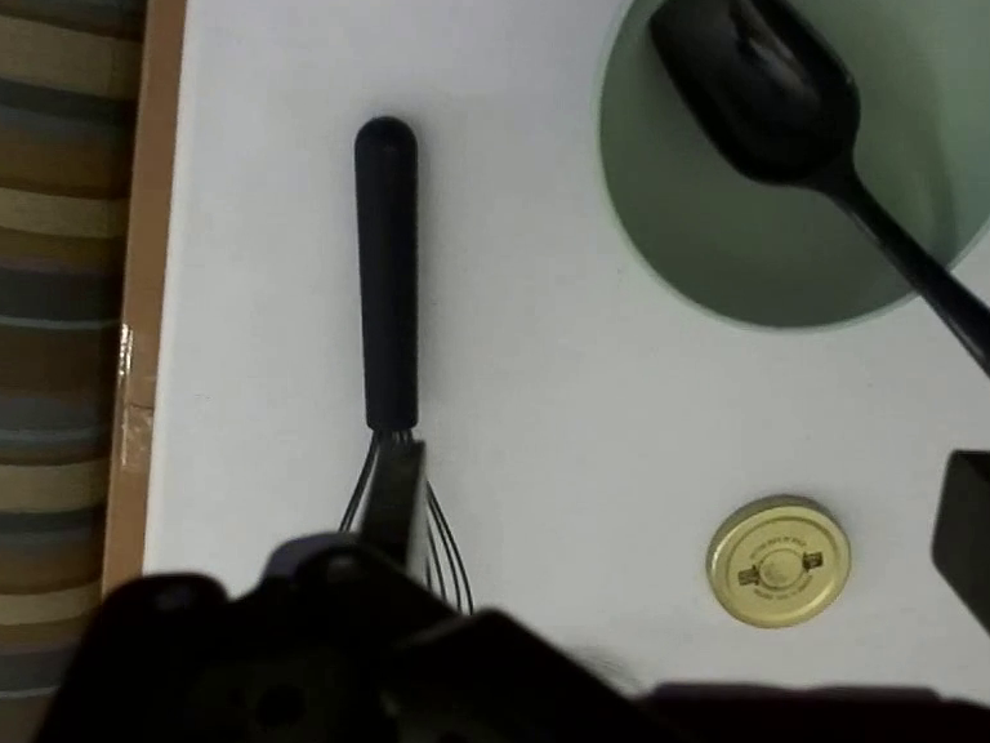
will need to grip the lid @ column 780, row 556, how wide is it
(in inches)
2.6 inches
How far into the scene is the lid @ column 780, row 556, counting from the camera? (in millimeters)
439 millimeters
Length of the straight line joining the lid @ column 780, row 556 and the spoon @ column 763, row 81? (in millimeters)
218 millimeters
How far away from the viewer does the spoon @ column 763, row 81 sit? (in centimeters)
33.4 centimeters
